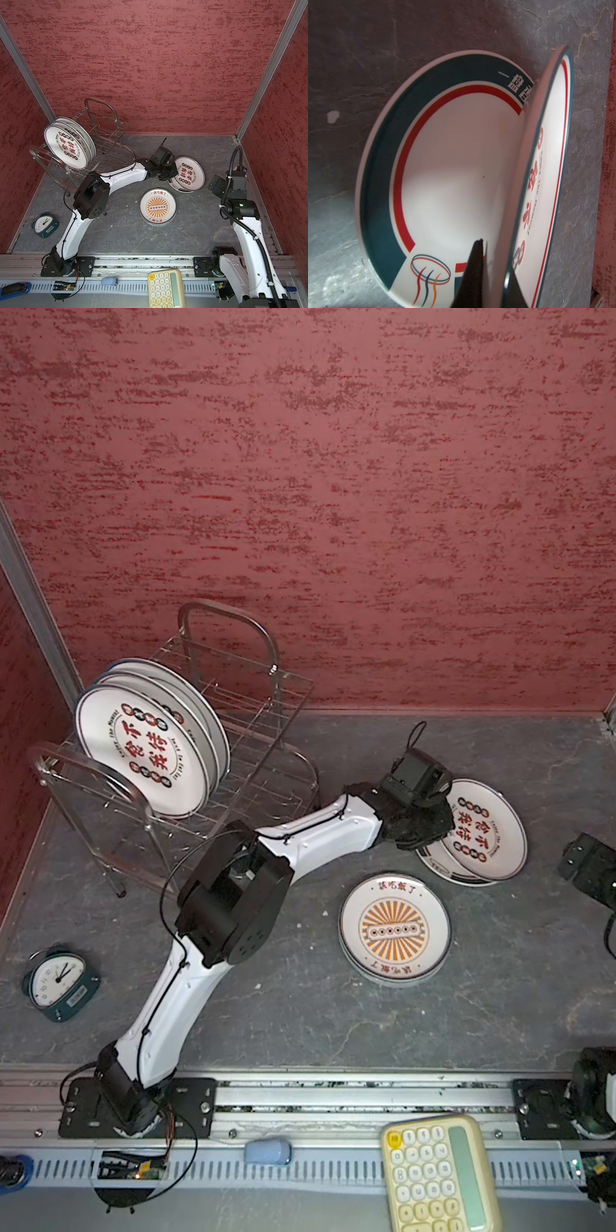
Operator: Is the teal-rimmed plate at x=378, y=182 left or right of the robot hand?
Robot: left
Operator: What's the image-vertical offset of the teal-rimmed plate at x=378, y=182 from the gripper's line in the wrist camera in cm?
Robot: up: 2.0 centimeters
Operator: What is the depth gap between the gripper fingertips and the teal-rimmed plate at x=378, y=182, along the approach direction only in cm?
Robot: 3.0 centimeters
